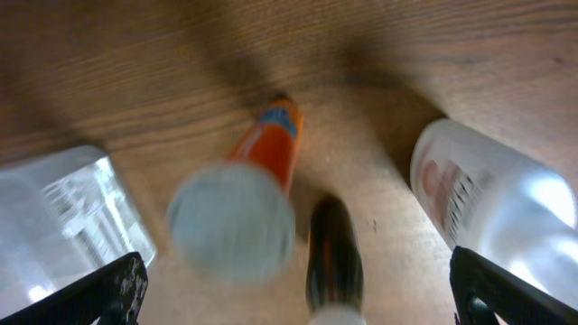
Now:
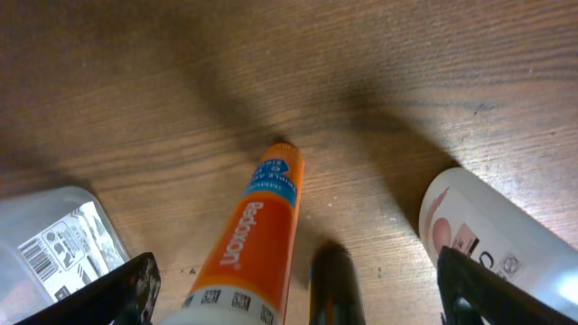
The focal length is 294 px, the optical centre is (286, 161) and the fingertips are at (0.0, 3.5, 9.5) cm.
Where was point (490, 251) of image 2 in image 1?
[470, 175]
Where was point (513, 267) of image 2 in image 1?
[487, 181]
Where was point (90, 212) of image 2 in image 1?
[105, 168]
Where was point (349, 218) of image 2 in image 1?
[345, 172]
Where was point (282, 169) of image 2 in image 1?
[283, 114]
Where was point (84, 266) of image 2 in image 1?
[100, 216]
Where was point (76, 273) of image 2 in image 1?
[92, 220]
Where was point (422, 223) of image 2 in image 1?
[413, 173]
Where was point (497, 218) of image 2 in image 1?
[476, 148]
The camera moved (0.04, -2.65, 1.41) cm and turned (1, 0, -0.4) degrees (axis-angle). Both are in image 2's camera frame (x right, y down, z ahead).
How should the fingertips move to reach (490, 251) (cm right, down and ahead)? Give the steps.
Match in image 1: (470, 175)
Lens distortion: small
Without the rotation = (470, 175) rotated by (-1, 0, 0.4) degrees = (470, 181)
Disparity in y = 181 - 251 = -70 px
Pixels from centre = 181 - 161 = 20 px
Depth = (focal length * move down - pixels from centre * move ahead) / disparity = (294 * (-2.65) - 20 * 1.41) / (-70) = (-779.1 - 28.2) / (-70) = -807.3 / (-70) = 11.5 cm
Right of the camera = (x - centre x) * depth / focal length = (490 - 286) * 11.5 / 294 = 8.0 cm
Down from the camera = (y - centre y) * depth / focal length = (251 - 161) * 11.5 / 294 = 3.5 cm
From the fingertips = (right, down, depth) - fingertips = (8.0, 3.5, 11.5) - (0.0, 3.5, 9.5) = (8.0, 0.0, 2.0) cm
Is that point where the fingertips would close? no
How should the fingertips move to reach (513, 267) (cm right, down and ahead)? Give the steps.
Match in image 1: (487, 181)
Lens distortion: small
Without the rotation = (487, 181) rotated by (-1, 0, 0.4) degrees = (487, 188)
Disparity in y = 188 - 267 = -79 px
Pixels from centre = 188 - 161 = 27 px
Depth = (focal length * move down - pixels from centre * move ahead) / disparity = (294 * (-2.65) - 27 * 1.41) / (-79) = (-779.1 - 38.07) / (-79) = -817.17 / (-79) = 10.3 cm
Right of the camera ~ 8.1 cm
Down from the camera ~ 3.8 cm
From the fingertips = (right, down, depth) - fingertips = (8.1, 3.8, 10.3) - (0.0, 3.5, 9.5) = (8.1, 0.3, 0.8) cm
Is that point where the fingertips would close? no
